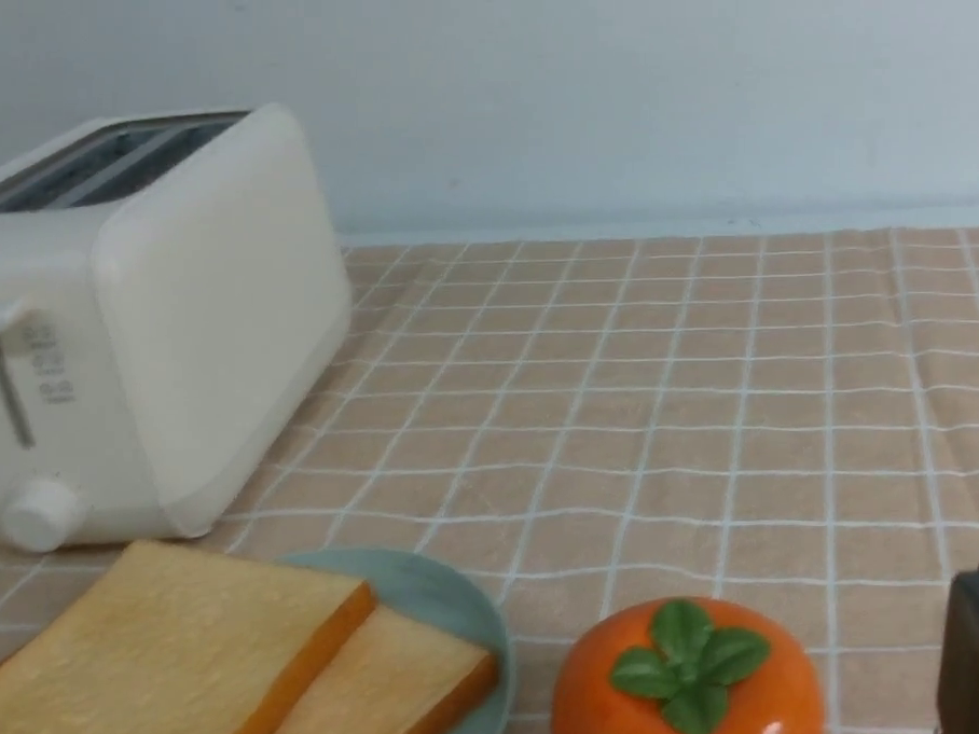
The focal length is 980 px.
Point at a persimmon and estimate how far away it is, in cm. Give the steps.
Position in the image: (688, 698)
Edge pixels: (555, 687), (819, 687)
Span in the image = 819 - 555 = 264 px
Actual span: about 8.4 cm
Distance from the camera = focal length * actual span / span in the image = 980 * 8.4 / 264 = 31.2 cm
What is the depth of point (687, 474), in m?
0.497
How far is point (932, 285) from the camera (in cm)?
64.4
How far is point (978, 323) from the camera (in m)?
0.595
